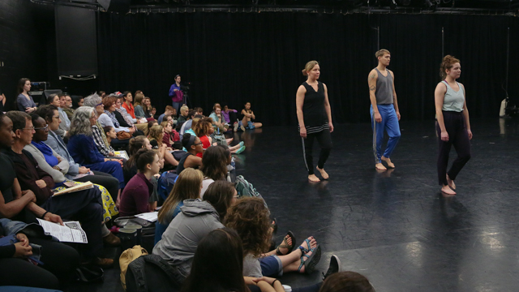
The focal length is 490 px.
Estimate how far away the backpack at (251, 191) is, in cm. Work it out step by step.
Opposite edges: (235, 178), (267, 207)
Physical span ≈ 32.7 cm
Apparent span = sqrt((267 - 235)^2 + (207 - 178)^2) = 43 px
Depth = focal length * physical span / apparent span = 490 * 32.7 / 43 = 372.6 cm
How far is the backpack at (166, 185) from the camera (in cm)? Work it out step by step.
Opposite edges: (173, 171), (159, 201)
Physical span ≈ 26.1 cm
Apparent span = sqrt((173 - 159)^2 + (201 - 171)^2) = 33 px
Depth = focal length * physical span / apparent span = 490 * 26.1 / 33 = 387.5 cm
